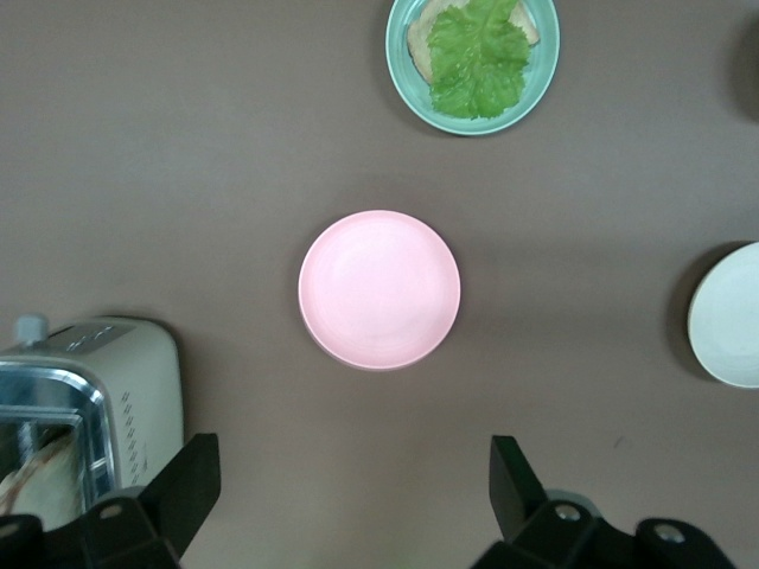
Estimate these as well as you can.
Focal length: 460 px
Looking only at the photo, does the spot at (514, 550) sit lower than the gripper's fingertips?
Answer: Yes.
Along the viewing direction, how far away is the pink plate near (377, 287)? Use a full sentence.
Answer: Relative to the camera, the pink plate sits at a depth of 0.574 meters.
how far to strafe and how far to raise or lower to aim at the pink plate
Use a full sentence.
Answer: The in-plane displacement between the gripper axis and the pink plate amounts to 0.003 meters to the right and 0.029 meters up.
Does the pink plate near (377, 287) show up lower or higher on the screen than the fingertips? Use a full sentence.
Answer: The pink plate near (377, 287) is higher in the picture.
